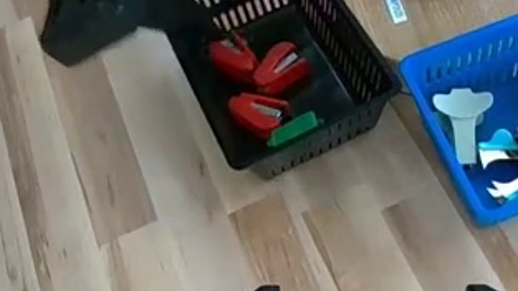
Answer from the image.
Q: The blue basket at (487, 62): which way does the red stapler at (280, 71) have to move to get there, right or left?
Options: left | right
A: right
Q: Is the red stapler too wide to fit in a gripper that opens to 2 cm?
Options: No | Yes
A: Yes
